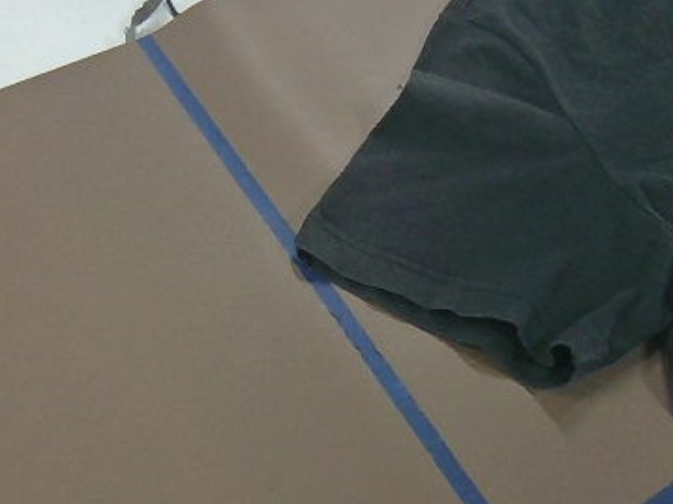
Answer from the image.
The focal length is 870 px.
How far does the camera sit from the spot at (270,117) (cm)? 53.4 centimeters
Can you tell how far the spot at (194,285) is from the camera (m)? 0.467 meters
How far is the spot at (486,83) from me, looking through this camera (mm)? 553 millimeters
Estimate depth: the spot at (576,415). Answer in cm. 43.8 centimeters
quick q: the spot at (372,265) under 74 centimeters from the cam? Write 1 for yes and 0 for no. 1
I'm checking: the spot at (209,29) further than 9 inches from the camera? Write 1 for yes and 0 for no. 1
